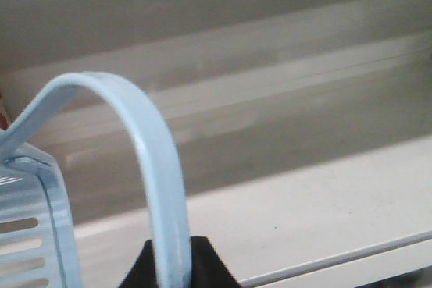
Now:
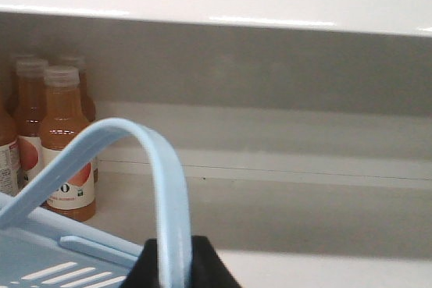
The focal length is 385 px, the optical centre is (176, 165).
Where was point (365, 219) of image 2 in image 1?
[304, 125]
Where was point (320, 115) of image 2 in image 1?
[239, 29]
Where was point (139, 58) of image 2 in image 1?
[26, 15]
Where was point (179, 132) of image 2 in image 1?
hidden
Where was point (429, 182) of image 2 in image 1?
[359, 68]
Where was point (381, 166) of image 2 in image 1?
[310, 65]
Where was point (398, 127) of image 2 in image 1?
[318, 21]
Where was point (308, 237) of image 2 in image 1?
[253, 161]
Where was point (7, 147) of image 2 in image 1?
out of view
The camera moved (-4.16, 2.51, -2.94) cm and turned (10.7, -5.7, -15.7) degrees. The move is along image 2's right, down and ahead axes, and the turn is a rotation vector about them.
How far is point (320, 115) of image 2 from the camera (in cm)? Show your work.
Same point in image 1: (239, 29)
Lens distortion: small
With the camera's turn undone = (239, 29) rotated by (-10.7, 5.7, 15.7) degrees = (300, 129)
Disparity in x = 300 − 320 = -20 px
Pixels from centre = 300 − 176 = 124 px
Depth = (focal length × move right − pixels from centre × move ahead) ÷ disparity = (385 × (-4.16) − 124 × (-2.94)) ÷ (-20) = (-1601.6 − (-364.56)) ÷ (-20) = -1237.04 ÷ (-20) = 61.9 cm
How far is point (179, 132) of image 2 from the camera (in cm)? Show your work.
Same point in image 1: hidden, so can't triangulate
Estimated depth ≈ 64.5 cm
